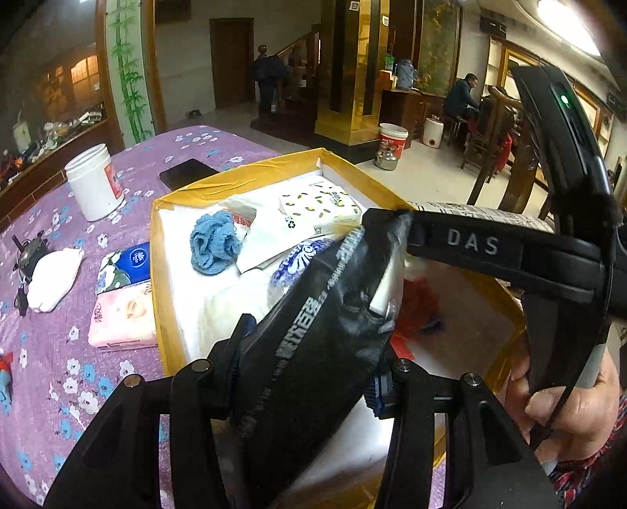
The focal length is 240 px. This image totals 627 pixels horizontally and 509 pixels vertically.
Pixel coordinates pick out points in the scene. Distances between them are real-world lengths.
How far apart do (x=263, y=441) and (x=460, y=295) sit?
19.4 centimetres

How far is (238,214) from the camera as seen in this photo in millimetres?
230

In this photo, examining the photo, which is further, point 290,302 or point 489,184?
point 489,184

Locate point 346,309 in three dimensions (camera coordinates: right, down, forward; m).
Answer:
(0.016, 0.019, 0.085)

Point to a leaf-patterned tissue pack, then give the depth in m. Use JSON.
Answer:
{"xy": [321, 208], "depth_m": 0.239}

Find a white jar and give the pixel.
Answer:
[94,184]

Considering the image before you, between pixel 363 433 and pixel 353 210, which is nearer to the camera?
pixel 363 433

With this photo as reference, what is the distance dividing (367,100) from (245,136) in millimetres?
1587

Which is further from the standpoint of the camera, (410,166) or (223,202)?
(410,166)

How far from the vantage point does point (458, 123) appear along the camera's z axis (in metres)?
2.700

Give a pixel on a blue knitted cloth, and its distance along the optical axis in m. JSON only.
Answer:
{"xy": [214, 247], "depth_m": 0.193}

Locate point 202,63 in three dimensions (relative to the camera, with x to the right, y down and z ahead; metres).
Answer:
(-1.842, -3.610, 3.159)

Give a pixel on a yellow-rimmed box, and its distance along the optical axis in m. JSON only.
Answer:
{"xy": [235, 184], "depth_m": 0.287}

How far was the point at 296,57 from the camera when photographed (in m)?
2.612

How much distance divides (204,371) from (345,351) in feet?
0.163

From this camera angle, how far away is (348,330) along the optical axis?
0.081 m

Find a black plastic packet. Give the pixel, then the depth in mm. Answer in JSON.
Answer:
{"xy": [325, 313], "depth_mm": 84}

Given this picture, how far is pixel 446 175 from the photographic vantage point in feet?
7.138

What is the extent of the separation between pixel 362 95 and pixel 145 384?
89.11 inches

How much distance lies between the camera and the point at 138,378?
0.065 meters

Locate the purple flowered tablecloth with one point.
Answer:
(51,352)

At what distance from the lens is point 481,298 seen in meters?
0.167

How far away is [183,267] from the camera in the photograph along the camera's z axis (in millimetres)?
223
